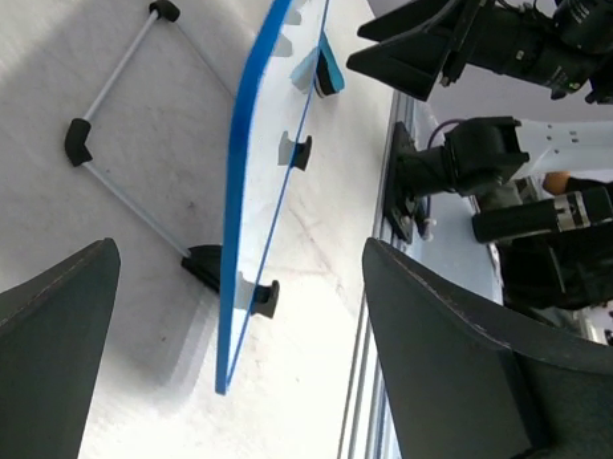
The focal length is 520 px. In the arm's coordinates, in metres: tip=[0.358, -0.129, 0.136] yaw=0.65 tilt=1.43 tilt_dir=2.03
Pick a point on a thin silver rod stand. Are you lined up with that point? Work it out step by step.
Thin silver rod stand: pixel (120, 64)
Where the gripper would land if lowered straight down: (2, 314)
Gap right in the image ≈ 0.040 m
Gap up in the image ≈ 0.158 m
Image right, in the arm's axes = (cos(yaw), sin(yaw)) = (cos(0.65), sin(0.65)) = (0.796, 0.605)
Image up, in the arm's axes = (-sin(yaw), cos(yaw)) = (-0.605, 0.796)
Move = gap right × image right + gap up × image up = 0.040 × (0.796, 0.605) + 0.158 × (-0.605, 0.796) = (-0.064, 0.150) m
Target = tip + move = (0.358, -0.129) + (-0.064, 0.150) = (0.294, 0.021) m
Distance to move = √((-0.064)² + 0.150²) = 0.163 m
Lined up (within 0.02 m)? 0.163 ≥ 0.02, so no
